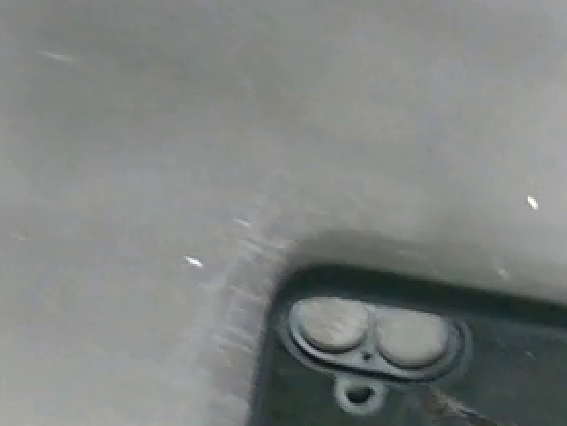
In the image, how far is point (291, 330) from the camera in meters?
0.188

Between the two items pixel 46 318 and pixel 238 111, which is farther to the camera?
pixel 46 318

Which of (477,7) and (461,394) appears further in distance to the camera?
(461,394)

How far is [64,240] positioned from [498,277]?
98 millimetres

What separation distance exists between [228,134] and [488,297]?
0.215 feet

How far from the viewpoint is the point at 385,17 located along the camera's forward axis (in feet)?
0.527

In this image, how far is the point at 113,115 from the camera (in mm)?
174

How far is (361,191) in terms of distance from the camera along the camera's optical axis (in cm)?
17.4

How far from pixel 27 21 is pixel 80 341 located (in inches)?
3.11

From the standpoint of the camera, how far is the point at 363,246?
0.179 metres

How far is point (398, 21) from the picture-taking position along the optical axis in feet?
0.526

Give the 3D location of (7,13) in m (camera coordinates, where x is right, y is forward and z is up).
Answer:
(-0.059, 0.169, 0.042)

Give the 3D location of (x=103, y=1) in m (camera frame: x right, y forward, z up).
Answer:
(-0.037, 0.165, 0.043)

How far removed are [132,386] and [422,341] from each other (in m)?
0.074

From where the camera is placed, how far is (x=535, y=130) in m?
0.165

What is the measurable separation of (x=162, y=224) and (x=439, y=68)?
6.7 centimetres

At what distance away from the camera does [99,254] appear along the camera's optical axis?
18.8cm

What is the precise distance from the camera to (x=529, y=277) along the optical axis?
0.177 metres

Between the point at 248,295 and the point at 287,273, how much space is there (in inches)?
0.44

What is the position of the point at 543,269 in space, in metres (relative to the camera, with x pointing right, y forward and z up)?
(0.053, 0.176, -0.012)
